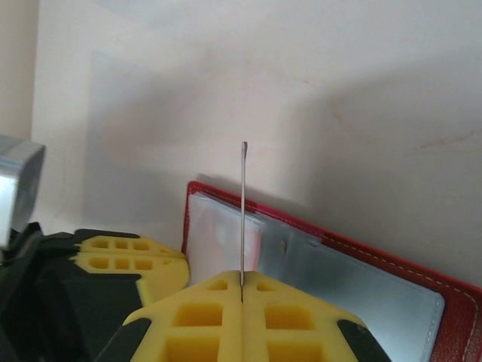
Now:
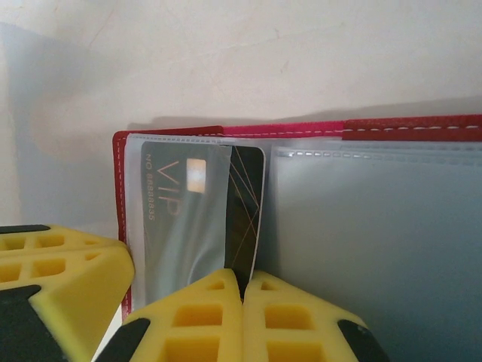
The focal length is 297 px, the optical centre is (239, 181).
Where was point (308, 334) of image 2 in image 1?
on the gripper
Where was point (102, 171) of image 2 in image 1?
[172, 201]
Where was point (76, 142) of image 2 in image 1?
[156, 177]
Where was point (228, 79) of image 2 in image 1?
[266, 164]
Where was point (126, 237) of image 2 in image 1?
[186, 250]
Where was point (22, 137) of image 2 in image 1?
[114, 162]
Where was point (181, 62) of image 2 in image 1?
[238, 146]
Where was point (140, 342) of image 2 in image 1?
on the gripper
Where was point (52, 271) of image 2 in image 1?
[144, 266]
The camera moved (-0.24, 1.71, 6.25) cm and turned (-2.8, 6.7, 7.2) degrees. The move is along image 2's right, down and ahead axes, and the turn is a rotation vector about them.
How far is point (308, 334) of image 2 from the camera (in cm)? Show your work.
Same point in image 1: it moves with the camera, so can't triangulate
Estimated depth ≈ 5.9 cm
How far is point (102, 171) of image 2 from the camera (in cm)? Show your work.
Same point in image 1: (172, 201)
Lens distortion: small
With the camera's turn undone = (172, 201) rotated by (2.8, -6.7, -7.2) degrees = (137, 198)
Shift in x = 137 − 102 = 35 px
Pixels from centre = 137 − 239 = -102 px
Depth = (focal length × move right − pixels from centre × move ahead) ÷ shift = (297 × (-0.24) − (-102) × 6.25) ÷ 35 = (-71.28 − (-637.5)) ÷ 35 = 566.22 ÷ 35 = 16.2 cm
